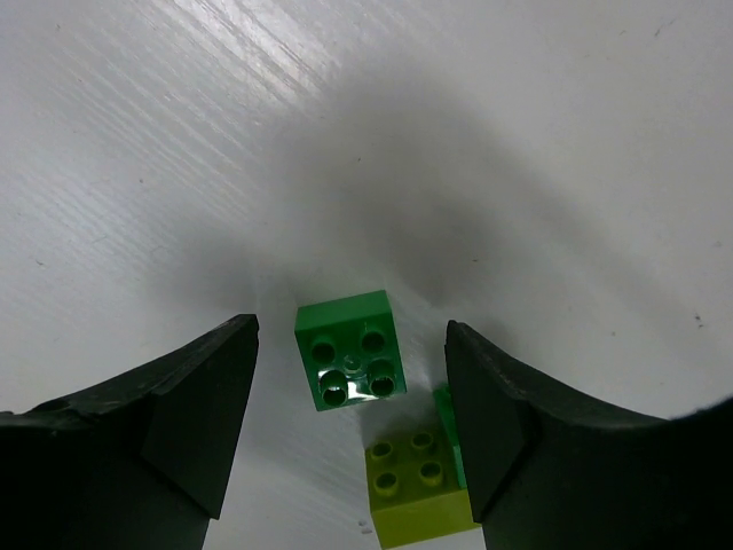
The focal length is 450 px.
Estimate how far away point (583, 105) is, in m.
0.144
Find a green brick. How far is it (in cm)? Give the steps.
Location: (418, 503)
Edge pixels: (368, 499), (456, 477)
Span in pixels = sqrt((456 - 368)^2 + (499 - 477)^2) = 91 px
True span: about 3.1 cm
Depth = focal length * true span / span in pixels = 450 * 3.1 / 91 = 15.3 cm
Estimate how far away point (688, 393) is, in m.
0.184
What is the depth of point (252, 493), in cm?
18.4
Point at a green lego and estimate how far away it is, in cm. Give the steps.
Location: (347, 335)
Edge pixels: (338, 299), (359, 401)
Span in pixels = sqrt((359 - 338)^2 + (401 - 299)^2) = 104 px
True span: about 3.5 cm
Depth = focal length * true span / span in pixels = 450 * 3.5 / 104 = 15.1 cm
